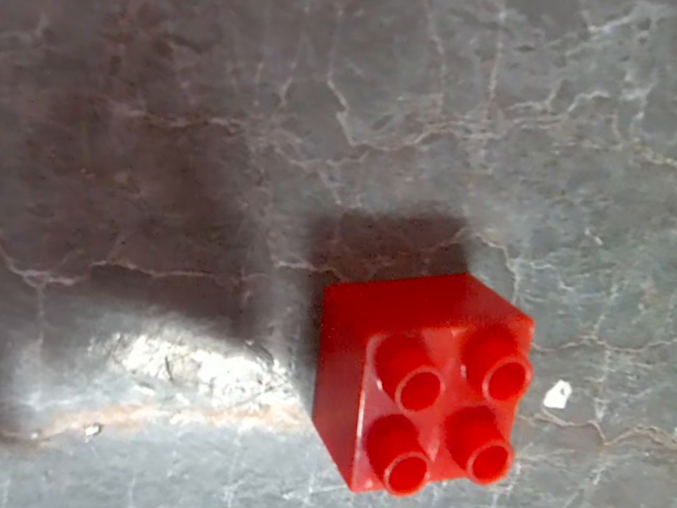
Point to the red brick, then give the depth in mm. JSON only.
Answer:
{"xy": [418, 385], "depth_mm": 108}

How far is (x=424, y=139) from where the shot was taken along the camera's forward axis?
116mm

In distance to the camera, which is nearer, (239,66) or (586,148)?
(239,66)

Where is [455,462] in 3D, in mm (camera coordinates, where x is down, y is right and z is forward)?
(35, 19, 116)

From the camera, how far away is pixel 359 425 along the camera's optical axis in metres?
0.108

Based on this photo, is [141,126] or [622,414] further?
[622,414]

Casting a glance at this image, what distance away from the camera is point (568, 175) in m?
0.132

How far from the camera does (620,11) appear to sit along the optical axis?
0.402ft

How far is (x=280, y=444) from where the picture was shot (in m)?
0.128

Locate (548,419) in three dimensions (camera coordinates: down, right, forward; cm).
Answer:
(3.6, 4.6, 15.6)

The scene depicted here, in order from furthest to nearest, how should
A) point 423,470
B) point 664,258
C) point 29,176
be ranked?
1. point 664,258
2. point 423,470
3. point 29,176

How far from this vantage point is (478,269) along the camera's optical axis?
132 millimetres

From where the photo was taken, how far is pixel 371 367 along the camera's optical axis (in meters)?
0.106

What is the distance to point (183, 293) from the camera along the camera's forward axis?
4.20 inches

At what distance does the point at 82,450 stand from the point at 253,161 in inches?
2.51

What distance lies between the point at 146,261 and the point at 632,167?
99 mm

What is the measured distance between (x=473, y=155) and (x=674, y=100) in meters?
0.042

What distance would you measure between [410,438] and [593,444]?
7.4cm
